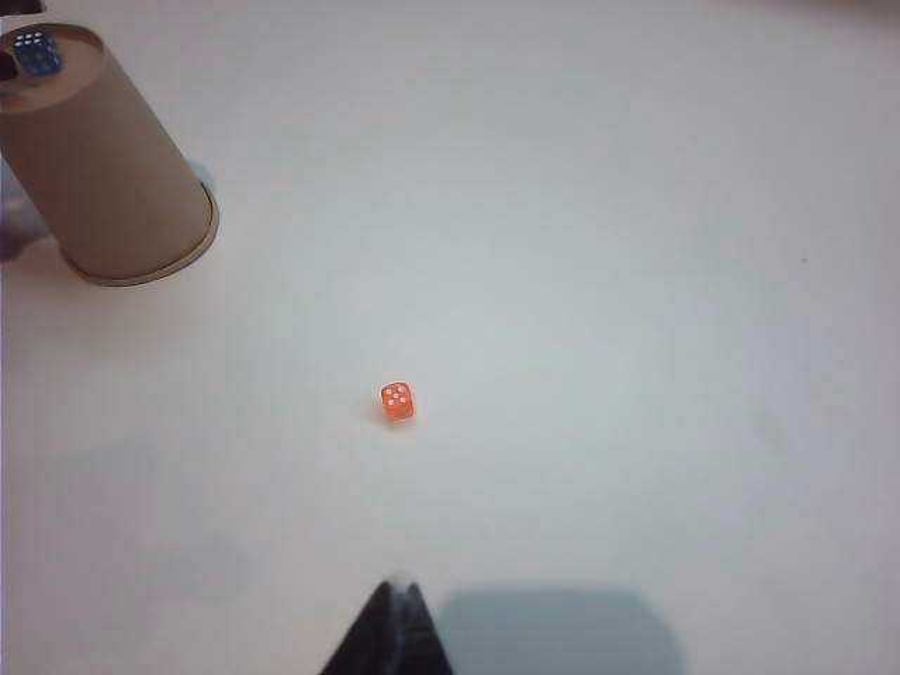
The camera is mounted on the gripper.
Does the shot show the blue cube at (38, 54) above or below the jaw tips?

above

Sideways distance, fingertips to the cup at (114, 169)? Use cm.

13.5 cm to the left

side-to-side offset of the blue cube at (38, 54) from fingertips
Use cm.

15.2 cm to the left

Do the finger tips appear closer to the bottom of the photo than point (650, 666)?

no

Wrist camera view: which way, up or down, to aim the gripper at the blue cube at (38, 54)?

up

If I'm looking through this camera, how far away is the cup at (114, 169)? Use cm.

26.2 cm

